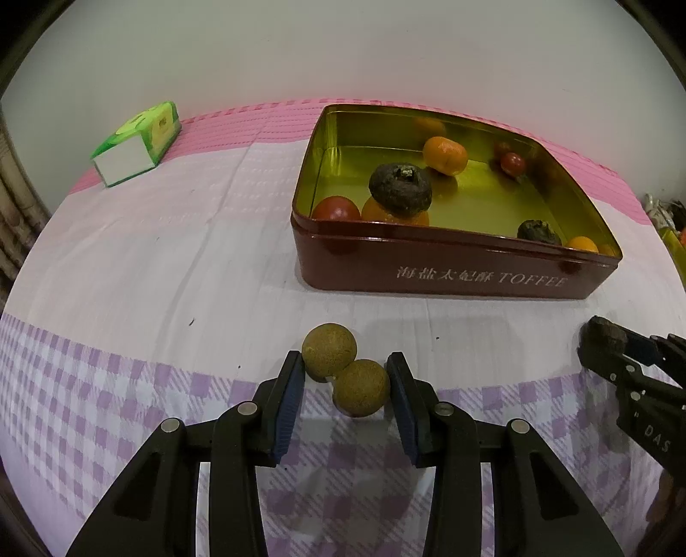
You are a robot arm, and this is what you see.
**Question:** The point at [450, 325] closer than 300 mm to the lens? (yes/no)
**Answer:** Yes.

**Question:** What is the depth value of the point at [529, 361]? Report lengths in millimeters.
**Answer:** Around 126 mm.

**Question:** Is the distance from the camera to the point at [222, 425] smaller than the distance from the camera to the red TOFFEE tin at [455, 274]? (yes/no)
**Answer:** Yes.

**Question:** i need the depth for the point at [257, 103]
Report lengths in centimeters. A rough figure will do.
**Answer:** Around 33 cm.

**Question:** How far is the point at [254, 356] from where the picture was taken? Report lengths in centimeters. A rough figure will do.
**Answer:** Around 13 cm.

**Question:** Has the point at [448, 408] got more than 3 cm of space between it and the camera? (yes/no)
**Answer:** Yes.

